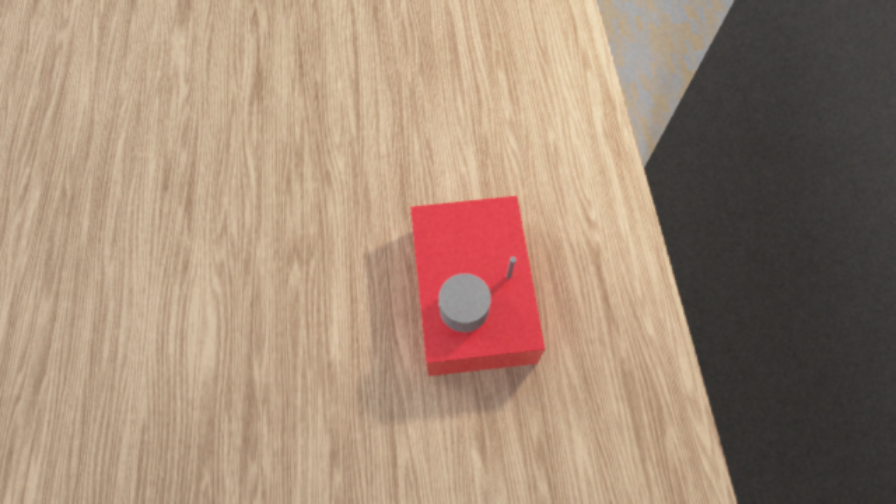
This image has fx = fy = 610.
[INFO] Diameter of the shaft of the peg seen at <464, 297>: 0.042 metres
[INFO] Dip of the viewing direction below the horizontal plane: 66 degrees
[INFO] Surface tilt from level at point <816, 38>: 90 degrees
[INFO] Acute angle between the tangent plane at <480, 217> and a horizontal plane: 0 degrees
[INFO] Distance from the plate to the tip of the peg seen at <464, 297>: 0.027 metres
